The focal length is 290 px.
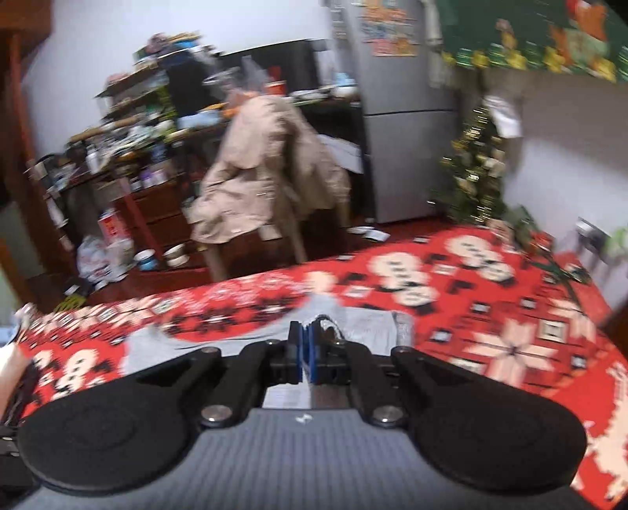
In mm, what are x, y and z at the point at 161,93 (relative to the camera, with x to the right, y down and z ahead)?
(-893, -1028, 1442)

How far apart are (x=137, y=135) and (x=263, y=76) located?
2.751 ft

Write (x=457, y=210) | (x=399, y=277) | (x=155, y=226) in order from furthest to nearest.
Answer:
(x=155, y=226) > (x=457, y=210) > (x=399, y=277)

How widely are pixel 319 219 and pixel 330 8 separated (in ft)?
4.519

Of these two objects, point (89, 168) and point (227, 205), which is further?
point (89, 168)

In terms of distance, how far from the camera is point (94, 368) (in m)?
0.314

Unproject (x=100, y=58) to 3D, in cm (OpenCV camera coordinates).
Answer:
(-153.5, -150.6, 137.3)

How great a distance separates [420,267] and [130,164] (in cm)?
177.9

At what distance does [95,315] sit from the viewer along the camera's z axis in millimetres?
430

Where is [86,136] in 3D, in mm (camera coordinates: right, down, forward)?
(-1541, -860, 1483)

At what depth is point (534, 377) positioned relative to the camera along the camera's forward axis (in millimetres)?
192

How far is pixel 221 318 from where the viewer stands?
1.245ft

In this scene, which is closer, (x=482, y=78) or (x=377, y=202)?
(x=482, y=78)

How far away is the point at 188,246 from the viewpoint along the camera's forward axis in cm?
175.6

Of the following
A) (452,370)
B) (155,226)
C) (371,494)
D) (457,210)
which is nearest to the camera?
(371,494)

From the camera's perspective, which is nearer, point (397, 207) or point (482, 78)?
point (482, 78)

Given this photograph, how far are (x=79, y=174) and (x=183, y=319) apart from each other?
1.979 meters

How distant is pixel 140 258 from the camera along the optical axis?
1.677 metres

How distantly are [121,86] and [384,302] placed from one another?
2.202m

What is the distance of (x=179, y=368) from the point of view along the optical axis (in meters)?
0.076

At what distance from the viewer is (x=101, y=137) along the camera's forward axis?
5.055 feet

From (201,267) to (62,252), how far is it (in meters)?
1.218

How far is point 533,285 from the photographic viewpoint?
0.290 metres
